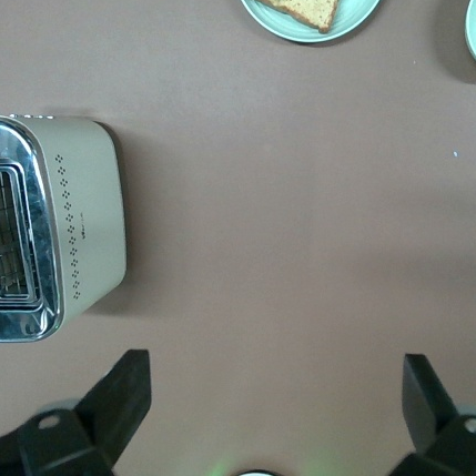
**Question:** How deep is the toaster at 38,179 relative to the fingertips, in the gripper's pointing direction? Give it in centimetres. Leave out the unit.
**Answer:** 28.4

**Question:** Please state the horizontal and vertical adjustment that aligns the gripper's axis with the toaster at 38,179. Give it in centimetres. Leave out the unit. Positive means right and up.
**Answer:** -26.5, 7.4

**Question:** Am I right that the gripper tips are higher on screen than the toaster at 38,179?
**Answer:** no

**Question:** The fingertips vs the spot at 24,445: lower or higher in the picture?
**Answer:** higher

